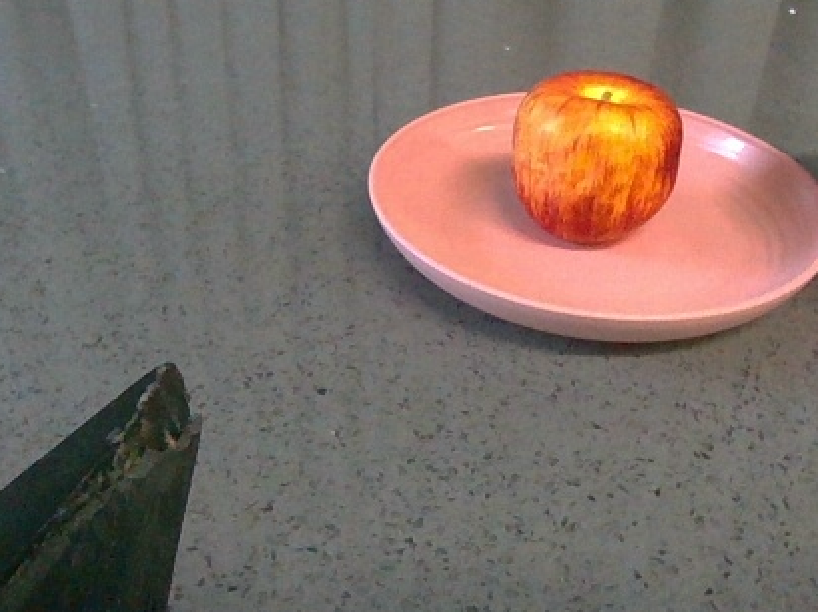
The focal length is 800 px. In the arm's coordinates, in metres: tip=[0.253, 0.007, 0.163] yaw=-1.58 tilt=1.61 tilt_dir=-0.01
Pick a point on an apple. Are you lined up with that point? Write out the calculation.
Apple: at (597, 158)
Spot straight below the gripper: below the picture
Gap right in the picture ~ 0.054 m
Gap up in the picture ~ 0.197 m
Picture right, in the arm's axes = (cos(yaw), sin(yaw)) = (cos(-1.58), sin(-1.58)) = (-0.009, -1.000)
Picture up, in the arm's axes = (-sin(yaw), cos(yaw)) = (1.000, -0.009)
Move = gap right * picture right + gap up * picture up = 0.054 * (-0.009, -1.000) + 0.197 * (1.000, -0.009) = (0.197, -0.056) m
Target = tip + move = (0.253, 0.007) + (0.197, -0.056) = (0.450, -0.049) m
Distance to move = sqrt(0.197**2 + (-0.056)**2) = 0.205 m
Lined up (within 0.02 m)? 0.205 >= 0.02, so no
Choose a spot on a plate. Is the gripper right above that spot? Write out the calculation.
Plate: at (459, 196)
Spot straight below the gripper: below the picture
Gap right in the picture ~ 0.006 m
Gap up in the picture ~ 0.250 m
Picture right, in the arm's axes = (cos(yaw), sin(yaw)) = (cos(-1.58), sin(-1.58)) = (-0.009, -1.000)
Picture up, in the arm's axes = (-sin(yaw), cos(yaw)) = (1.000, -0.009)
Move = gap right * picture right + gap up * picture up = 0.006 * (-0.009, -1.000) + 0.250 * (1.000, -0.009) = (0.250, -0.008) m
Target = tip + move = (0.253, 0.007) + (0.250, -0.008) = (0.503, -0.001) m
Distance to move = sqrt(0.250**2 + (-0.008)**2) = 0.250 m
Lined up (within 0.02 m)? 0.250 >= 0.02, so no
